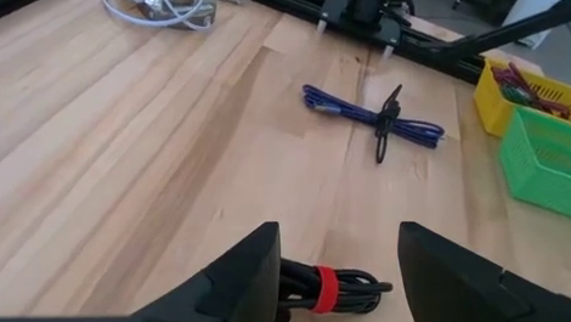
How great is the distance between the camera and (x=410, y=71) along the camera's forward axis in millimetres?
578

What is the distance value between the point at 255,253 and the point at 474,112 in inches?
21.27

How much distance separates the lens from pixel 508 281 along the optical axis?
6.8cm

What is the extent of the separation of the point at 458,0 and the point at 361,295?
13.500 feet

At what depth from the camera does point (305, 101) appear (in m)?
0.45

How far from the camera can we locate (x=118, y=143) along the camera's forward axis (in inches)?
13.60

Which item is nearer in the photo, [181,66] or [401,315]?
[401,315]

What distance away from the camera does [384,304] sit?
295 mm

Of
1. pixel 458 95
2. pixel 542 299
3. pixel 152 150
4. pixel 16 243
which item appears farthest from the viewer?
pixel 458 95

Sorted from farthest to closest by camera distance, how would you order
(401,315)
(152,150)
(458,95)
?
1. (458,95)
2. (152,150)
3. (401,315)

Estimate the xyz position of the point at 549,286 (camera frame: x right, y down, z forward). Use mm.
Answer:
(247, 117, 347)

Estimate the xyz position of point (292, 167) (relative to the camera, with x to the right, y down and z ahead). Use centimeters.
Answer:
(0.7, 0.6, 37.6)

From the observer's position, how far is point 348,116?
45.5 cm

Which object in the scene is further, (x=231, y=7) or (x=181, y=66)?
(x=231, y=7)

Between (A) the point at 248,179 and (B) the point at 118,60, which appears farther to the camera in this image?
(B) the point at 118,60

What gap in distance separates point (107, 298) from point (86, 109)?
0.19 metres

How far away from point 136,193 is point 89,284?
0.261 feet

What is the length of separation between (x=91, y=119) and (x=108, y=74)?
70 mm

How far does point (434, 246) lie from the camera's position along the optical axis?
8.6 cm

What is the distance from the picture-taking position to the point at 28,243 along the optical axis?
0.27 m

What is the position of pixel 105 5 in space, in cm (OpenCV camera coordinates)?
(-21.8, -18.9, 49.4)

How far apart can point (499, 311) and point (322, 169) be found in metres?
0.33

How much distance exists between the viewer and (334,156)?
402 mm
